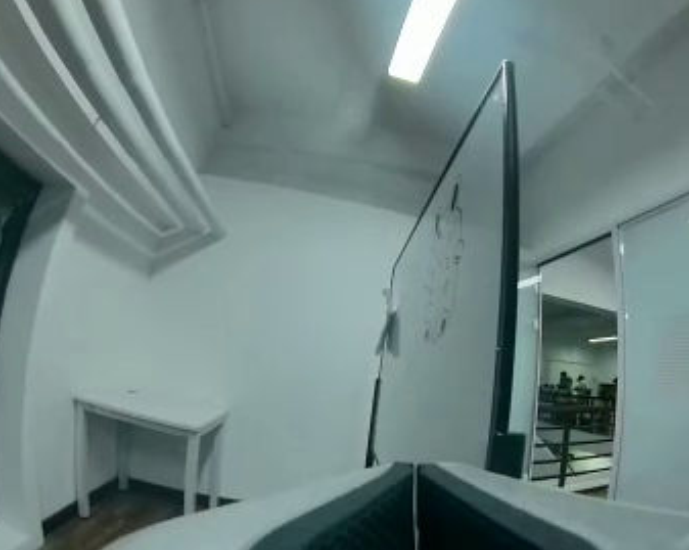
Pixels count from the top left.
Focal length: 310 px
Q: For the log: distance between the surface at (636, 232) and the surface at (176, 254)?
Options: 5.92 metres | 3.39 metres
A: 3.39 metres
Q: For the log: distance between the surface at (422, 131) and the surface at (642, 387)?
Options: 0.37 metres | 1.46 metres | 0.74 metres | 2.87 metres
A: 2.87 metres
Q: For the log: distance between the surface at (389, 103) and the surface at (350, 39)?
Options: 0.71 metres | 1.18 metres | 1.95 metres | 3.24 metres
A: 0.71 metres
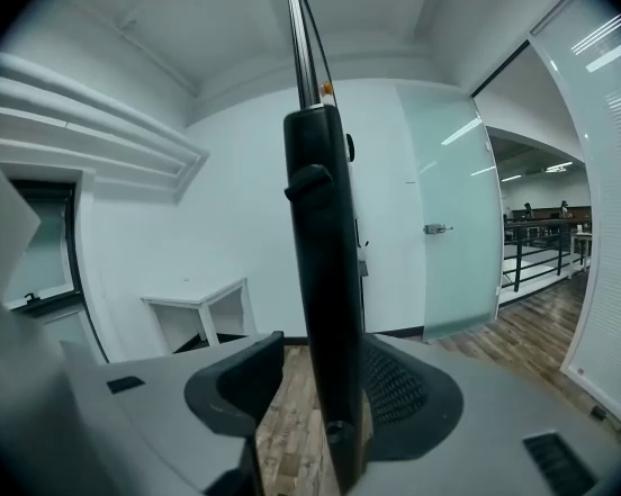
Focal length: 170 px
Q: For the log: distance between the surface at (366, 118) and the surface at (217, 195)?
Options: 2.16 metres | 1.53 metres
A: 1.53 metres
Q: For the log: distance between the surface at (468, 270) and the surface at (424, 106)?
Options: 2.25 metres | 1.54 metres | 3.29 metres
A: 1.54 metres
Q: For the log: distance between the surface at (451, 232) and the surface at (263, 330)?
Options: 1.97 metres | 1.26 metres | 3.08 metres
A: 1.97 metres
